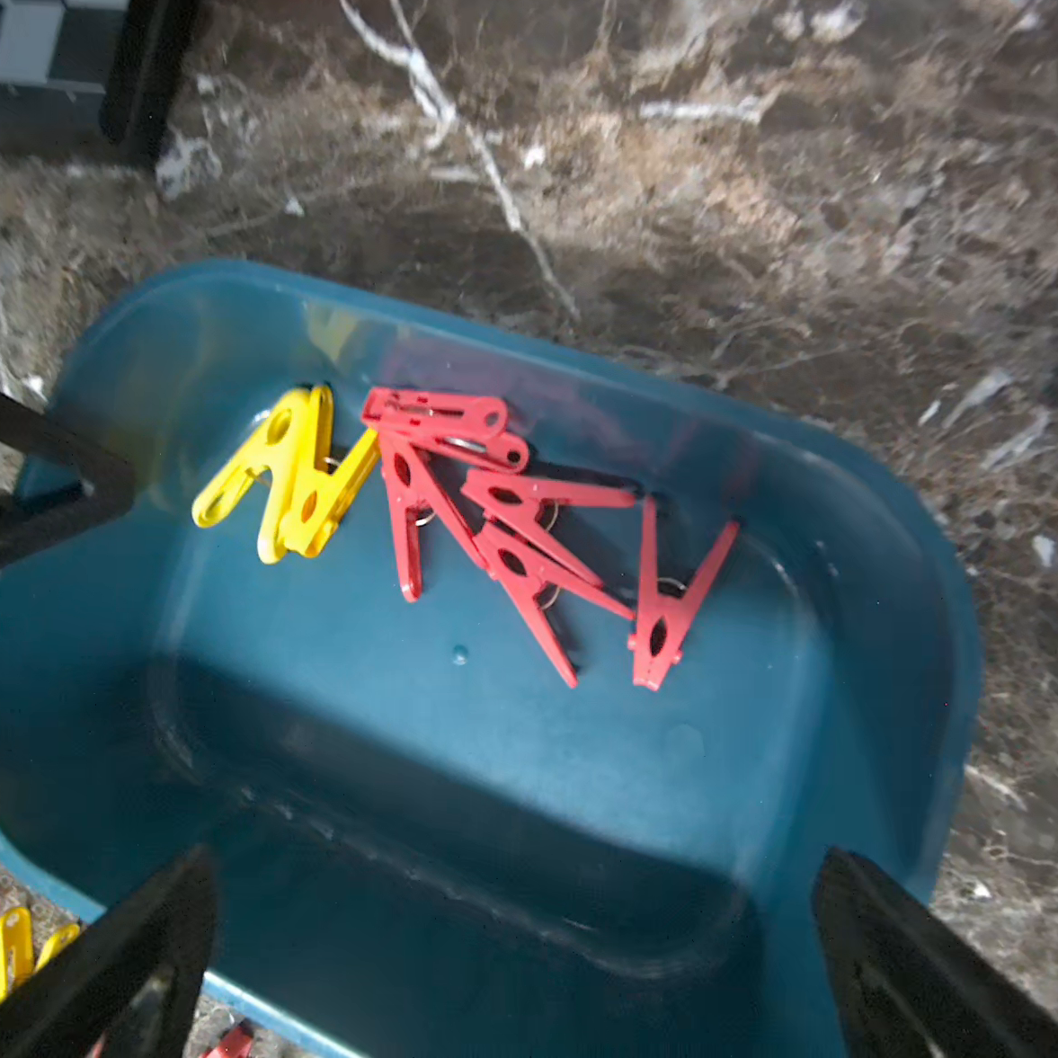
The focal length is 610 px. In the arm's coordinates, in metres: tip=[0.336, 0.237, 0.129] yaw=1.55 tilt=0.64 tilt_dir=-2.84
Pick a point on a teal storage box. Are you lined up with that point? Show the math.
Teal storage box: pixel (402, 771)
Where the gripper would land if it went straight down: (587, 745)
Offset right in the picture ≈ -0.065 m
Offset up in the picture ≈ -0.012 m
Picture right, in the arm's axes = (cos(yaw), sin(yaw)) = (cos(1.55), sin(1.55)) = (0.021, 1.000)
Picture up, in the arm's axes = (-sin(yaw), cos(yaw)) = (-1.000, 0.021)
Move = offset right × picture right + offset up × picture up = -0.065 × (0.021, 1.000) + (-0.012) × (-1.000, 0.021) = (0.011, -0.065) m
New position = tip + move = (0.336, 0.237) + (0.011, -0.065) = (0.347, 0.172) m
Distance to move = √(0.011² + (-0.065)²) = 0.066 m
Lined up (within 0.02 m)? 0.066 ≥ 0.02, so no
